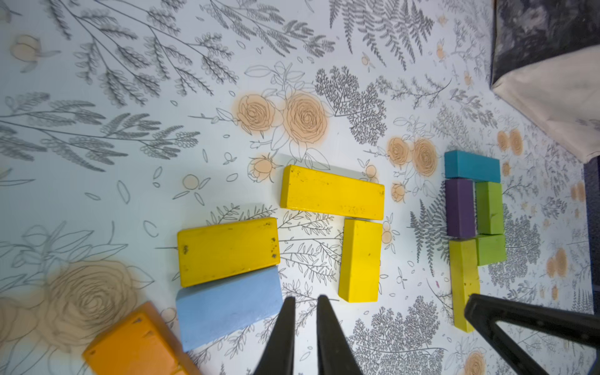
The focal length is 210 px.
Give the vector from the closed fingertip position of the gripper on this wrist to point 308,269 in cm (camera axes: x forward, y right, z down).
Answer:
(7.1, 0.5, 1.1)

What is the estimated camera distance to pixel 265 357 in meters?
0.063

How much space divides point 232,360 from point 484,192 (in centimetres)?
31.4

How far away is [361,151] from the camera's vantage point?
0.646 feet

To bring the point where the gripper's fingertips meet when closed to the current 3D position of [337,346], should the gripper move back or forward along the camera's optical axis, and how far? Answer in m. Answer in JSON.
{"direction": "back", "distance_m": 0.029}

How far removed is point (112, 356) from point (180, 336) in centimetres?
3.2

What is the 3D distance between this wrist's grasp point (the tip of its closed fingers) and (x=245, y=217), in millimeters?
74

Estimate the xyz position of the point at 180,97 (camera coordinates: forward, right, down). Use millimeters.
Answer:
(137, -80, -54)

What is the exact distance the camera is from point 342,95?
19.3 cm

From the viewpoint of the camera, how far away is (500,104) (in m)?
0.312

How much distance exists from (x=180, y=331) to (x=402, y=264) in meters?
0.190

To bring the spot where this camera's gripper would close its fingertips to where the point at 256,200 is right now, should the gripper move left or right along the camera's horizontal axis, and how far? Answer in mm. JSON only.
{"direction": "left", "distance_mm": 34}

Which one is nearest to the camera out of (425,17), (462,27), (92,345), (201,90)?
(92,345)

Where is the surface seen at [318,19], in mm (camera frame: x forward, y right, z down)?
(187, 14, -139)

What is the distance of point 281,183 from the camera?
0.162 metres

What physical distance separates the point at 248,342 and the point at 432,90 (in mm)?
300

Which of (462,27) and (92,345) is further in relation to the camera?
(462,27)

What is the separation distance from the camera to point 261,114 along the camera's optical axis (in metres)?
0.160

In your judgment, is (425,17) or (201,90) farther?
(425,17)

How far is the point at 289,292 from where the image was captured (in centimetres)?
15.9

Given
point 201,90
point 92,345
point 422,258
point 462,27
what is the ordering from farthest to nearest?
point 462,27
point 422,258
point 201,90
point 92,345

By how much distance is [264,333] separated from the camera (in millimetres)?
150

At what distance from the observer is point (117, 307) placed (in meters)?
0.118

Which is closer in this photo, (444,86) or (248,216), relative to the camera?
(248,216)

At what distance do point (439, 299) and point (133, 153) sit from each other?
300 millimetres

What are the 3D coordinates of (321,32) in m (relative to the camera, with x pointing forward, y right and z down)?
(0.188, 0.017, -0.128)

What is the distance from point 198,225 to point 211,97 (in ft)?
0.268
